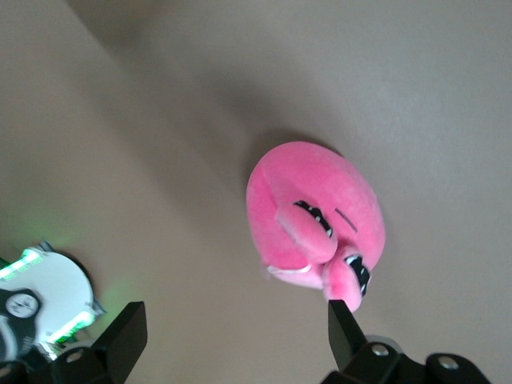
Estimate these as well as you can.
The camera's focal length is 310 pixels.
Q1. Could you estimate how far the toy @ (317, 224) is from the fingertips of the gripper? No need to be exact. Reply in plain English.
A1. approx 120 mm

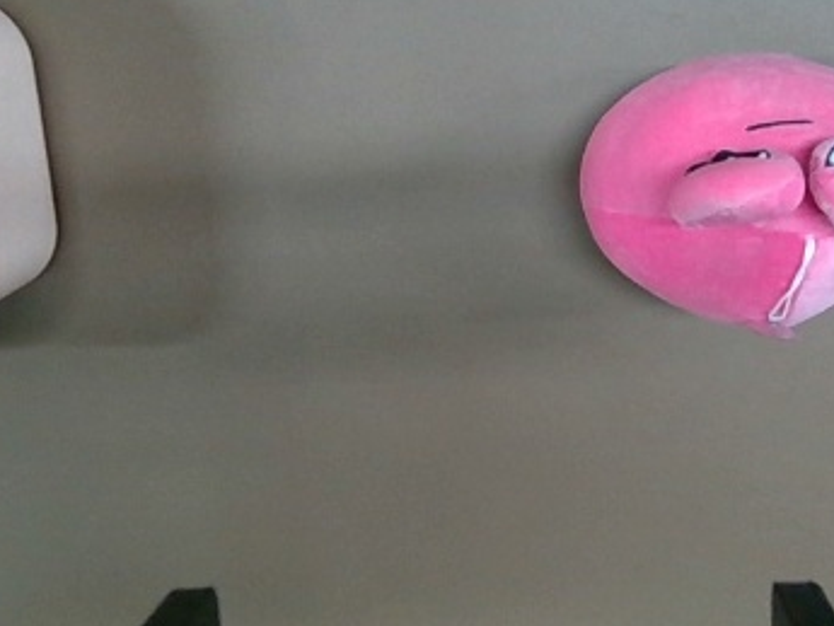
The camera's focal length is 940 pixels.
Q2. Could you estimate how far the toy @ (750, 180) is from the fingertips of the gripper? No need to be exact. Reply in plain English.
A2. approx 282 mm

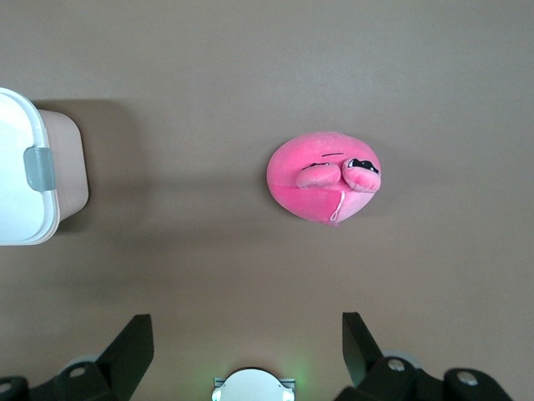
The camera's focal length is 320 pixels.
Q3. Could you estimate how far the toy @ (323, 175) is from the fingertips of the gripper? No need to be exact. Reply in plain English.
A3. approx 292 mm

